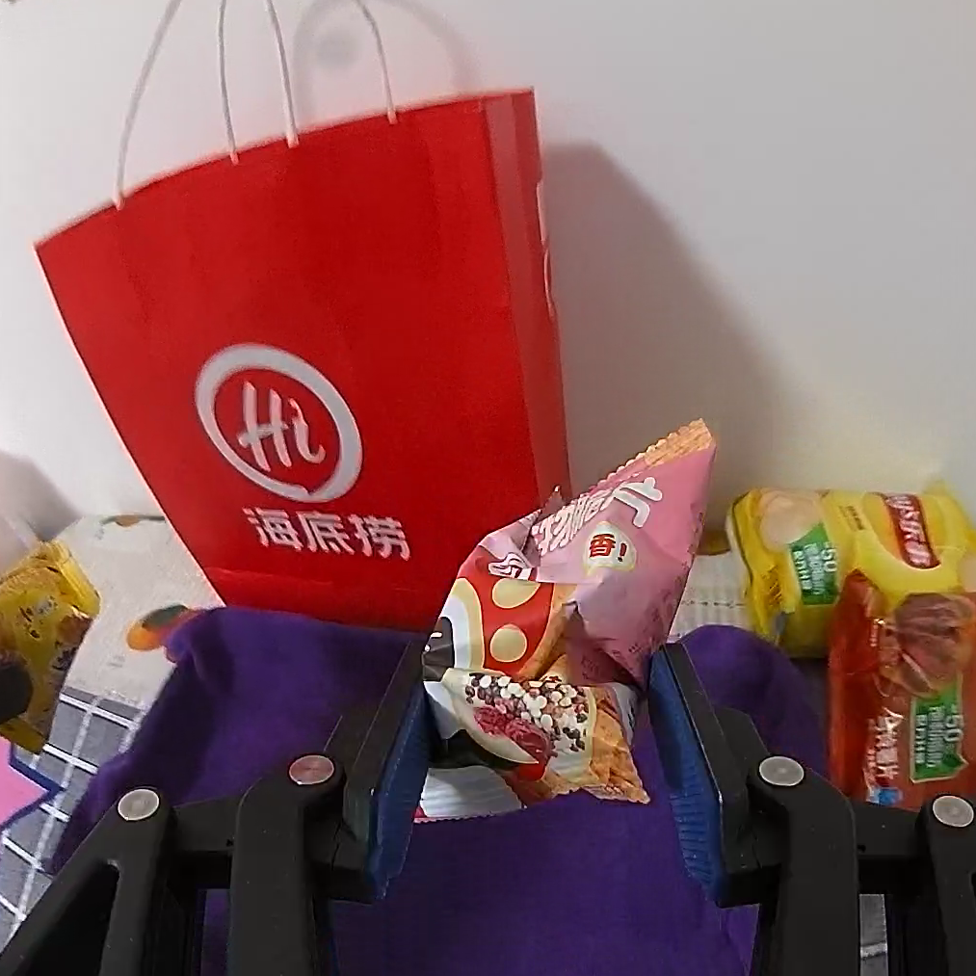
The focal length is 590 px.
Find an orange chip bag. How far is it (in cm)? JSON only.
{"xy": [949, 692], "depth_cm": 21.4}
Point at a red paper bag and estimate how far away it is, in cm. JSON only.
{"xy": [312, 327], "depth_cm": 20.2}
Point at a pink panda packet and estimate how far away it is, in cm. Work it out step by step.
Location: (553, 618)
Endpoints: (448, 597), (663, 640)
Span in the image = sqrt((663 - 448)^2 + (640 - 597)^2) = 219 px
Actual span ≈ 4.2 cm
Depth = focal length * actual span / span in the image = 590 * 4.2 / 219 = 11.3 cm
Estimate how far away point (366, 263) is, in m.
0.18
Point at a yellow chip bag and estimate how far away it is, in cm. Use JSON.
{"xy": [800, 543], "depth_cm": 29.6}
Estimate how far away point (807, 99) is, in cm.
22.9
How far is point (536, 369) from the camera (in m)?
0.24
